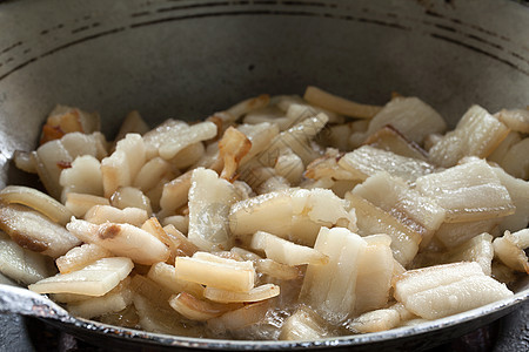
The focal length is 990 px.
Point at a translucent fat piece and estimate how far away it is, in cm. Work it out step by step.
Location: (456, 297)
Edges: (406, 306), (506, 286)
Size in pixels = √((506 - 406)² + (306 - 286)²) = 102 px
Actual size ≈ 3.2 cm
Depth = focal length · actual size / size in pixels = 990 · 3.2 / 102 = 31.1 cm
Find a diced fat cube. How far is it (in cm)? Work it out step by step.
Location: (290, 214)
Edges: (229, 217), (353, 214)
Size in pixels = √((353 - 229)² + (217 - 214)²) = 124 px
Actual size ≈ 4.4 cm
Depth = focal length · actual size / size in pixels = 990 · 4.4 / 124 = 35.1 cm
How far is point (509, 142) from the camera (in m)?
0.404
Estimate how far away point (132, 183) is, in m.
0.392
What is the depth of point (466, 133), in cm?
40.9
